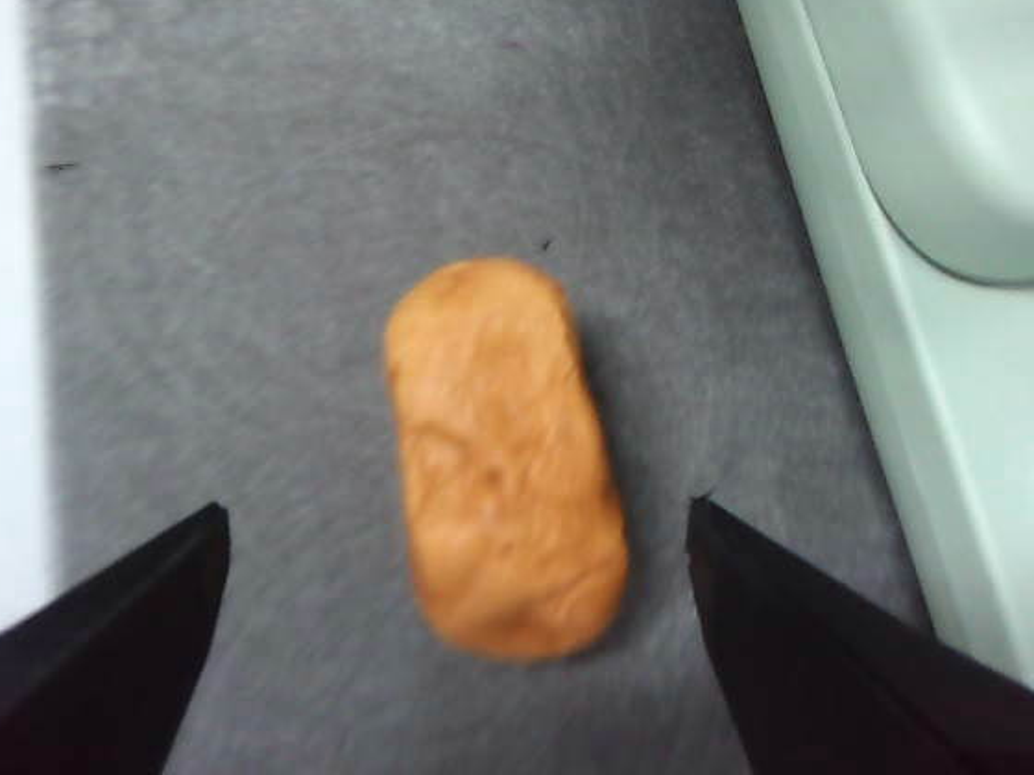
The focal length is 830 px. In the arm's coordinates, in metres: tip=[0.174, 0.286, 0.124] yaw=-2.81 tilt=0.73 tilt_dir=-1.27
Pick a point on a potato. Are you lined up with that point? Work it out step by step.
Potato: pixel (503, 453)
Going straight down, the gripper lands at: (450, 564)
Gap right in the picture ≈ 0.011 m
Gap up in the picture ≈ 0.024 m
Picture right, in the arm's axes = (cos(yaw), sin(yaw)) = (cos(-2.81), sin(-2.81)) = (-0.946, -0.326)
Picture up, in the arm's axes = (-sin(yaw), cos(yaw)) = (0.326, -0.946)
Move = gap right × picture right + gap up × picture up = 0.011 × (-0.946, -0.326) + 0.024 × (0.326, -0.946) = (-0.003, -0.026) m
New position = tip + move = (0.174, 0.286) + (-0.003, -0.026) = (0.171, 0.260) m
Distance to move = √((-0.003)² + (-0.026)²) = 0.026 m
Lined up (within 0.02 m)? 0.026 ≥ 0.02, so no
